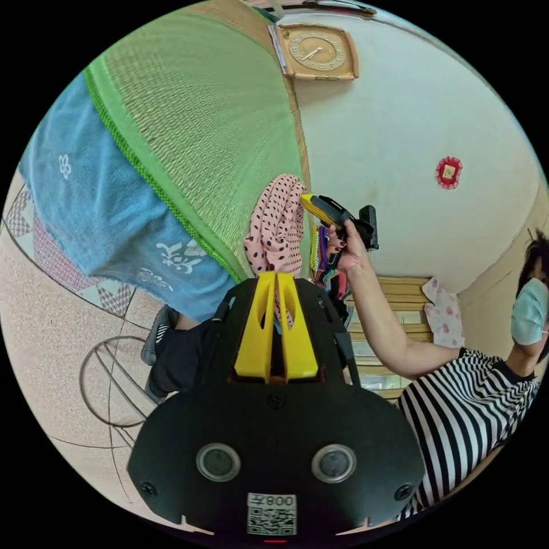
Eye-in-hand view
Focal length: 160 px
Question: camera to the surface at (363, 362) distance pls
(Unit: millimeters)
Answer: The surface at (363, 362) is at a depth of 1709 millimeters.

Question: Measure the surface at (363, 362) to the surface at (189, 191), straight line. (Unit: millimeters)
Answer: The segment joining the surface at (363, 362) and the surface at (189, 191) has a length of 2266 millimeters.

Question: What's the camera's distance to the surface at (167, 289) (millimeters)?
Answer: In this image, the depth of the surface at (167, 289) is roughly 299 millimeters.

Question: Find the real distance, not the image one, between the surface at (311, 400) and the surface at (382, 215). (Unit: millimeters)
Answer: The surface at (382, 215) lies at a distance from the surface at (311, 400) of about 1630 millimeters.

Question: How far away does the surface at (382, 215) sit from the point where this was shot (millimeters)?
Answer: The surface at (382, 215) has a depth from the camera of 1219 millimeters.

Question: Find the depth of the surface at (189, 191). (Unit: millimeters)
Answer: The camera sees the surface at (189, 191) at a depth of 132 millimeters.

Question: Of the surface at (311, 373) and the surface at (270, 163), which has the smaller depth?
Answer: Out of the surface at (311, 373) and the surface at (270, 163), closest to the camera is the surface at (311, 373).

